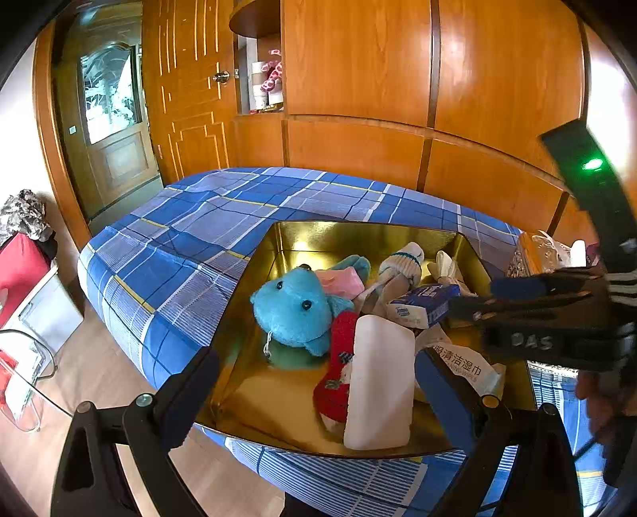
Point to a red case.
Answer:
(20, 266)

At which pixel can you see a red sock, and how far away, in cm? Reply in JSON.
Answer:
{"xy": [339, 365], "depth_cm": 20.1}

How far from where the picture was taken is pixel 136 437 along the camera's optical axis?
0.145 feet

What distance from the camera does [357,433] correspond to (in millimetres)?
129

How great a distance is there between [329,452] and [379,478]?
4.9cm

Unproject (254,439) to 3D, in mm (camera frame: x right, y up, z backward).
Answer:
(-53, -141, -173)

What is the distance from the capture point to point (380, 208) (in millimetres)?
453

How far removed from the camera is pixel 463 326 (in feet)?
0.81

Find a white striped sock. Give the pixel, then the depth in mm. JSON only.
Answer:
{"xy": [405, 259], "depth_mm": 268}

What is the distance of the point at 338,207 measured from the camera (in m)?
0.46

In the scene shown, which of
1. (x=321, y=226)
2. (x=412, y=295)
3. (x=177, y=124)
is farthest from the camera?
(x=177, y=124)

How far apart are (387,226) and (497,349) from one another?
0.25m

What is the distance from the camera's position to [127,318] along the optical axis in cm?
27.5

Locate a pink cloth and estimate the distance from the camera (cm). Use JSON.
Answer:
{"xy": [342, 280], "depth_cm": 24.8}

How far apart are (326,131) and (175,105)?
49.93 inches

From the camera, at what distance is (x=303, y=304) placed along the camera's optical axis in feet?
0.67

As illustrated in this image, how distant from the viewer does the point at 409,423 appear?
5.75 inches

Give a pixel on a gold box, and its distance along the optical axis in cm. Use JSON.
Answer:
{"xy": [258, 256], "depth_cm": 28.6}

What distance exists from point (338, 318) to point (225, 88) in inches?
52.28

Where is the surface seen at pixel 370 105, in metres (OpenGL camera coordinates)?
(0.127, 0.406, -0.462)

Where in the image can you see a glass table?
[24, 370]

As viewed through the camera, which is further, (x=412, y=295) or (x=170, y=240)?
(x=170, y=240)

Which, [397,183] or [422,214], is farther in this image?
[397,183]
